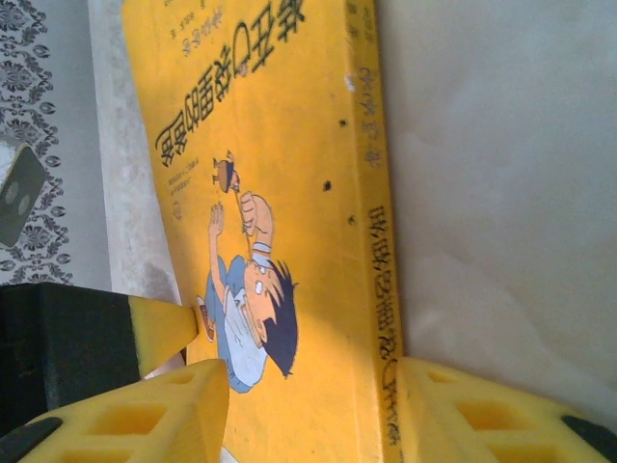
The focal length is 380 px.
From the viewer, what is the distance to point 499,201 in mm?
75

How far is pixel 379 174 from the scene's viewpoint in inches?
3.49

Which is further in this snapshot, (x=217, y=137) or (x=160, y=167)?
(x=160, y=167)

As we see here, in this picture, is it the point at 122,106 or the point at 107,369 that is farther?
the point at 122,106

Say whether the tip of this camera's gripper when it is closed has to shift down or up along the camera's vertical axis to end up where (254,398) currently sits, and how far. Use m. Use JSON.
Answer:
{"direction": "down", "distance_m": 0.026}

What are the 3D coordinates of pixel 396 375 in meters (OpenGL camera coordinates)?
(0.021, -0.033, -0.090)

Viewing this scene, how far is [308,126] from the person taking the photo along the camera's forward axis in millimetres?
95

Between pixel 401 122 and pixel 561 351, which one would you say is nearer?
pixel 561 351

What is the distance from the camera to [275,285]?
0.119 meters

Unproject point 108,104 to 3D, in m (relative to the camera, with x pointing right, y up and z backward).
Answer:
(-0.188, 0.123, -0.353)

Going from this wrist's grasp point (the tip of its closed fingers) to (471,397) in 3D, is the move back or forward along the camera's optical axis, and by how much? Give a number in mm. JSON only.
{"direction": "back", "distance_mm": 22}

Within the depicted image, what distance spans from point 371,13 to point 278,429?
0.417ft

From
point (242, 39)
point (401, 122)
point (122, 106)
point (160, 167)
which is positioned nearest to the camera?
point (401, 122)

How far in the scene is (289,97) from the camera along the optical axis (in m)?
0.100

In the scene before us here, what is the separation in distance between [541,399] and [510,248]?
2.8 centimetres

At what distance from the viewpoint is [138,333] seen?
157mm

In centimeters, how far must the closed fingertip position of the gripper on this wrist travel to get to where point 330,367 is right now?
0.9

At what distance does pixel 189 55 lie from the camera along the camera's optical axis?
148 millimetres

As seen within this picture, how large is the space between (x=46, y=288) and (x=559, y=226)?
168 mm

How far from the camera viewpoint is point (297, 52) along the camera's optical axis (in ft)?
0.313

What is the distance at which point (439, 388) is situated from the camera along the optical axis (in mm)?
74

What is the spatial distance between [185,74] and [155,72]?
41 mm

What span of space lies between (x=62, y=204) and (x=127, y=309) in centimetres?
37.7

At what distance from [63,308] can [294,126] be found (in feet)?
0.388

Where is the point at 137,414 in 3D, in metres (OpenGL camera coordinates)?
(-0.032, -0.034, -0.071)

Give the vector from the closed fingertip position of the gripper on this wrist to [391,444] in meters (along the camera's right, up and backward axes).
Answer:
(0.019, -0.014, 0.004)

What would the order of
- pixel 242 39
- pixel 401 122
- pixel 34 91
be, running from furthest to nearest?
pixel 34 91
pixel 242 39
pixel 401 122
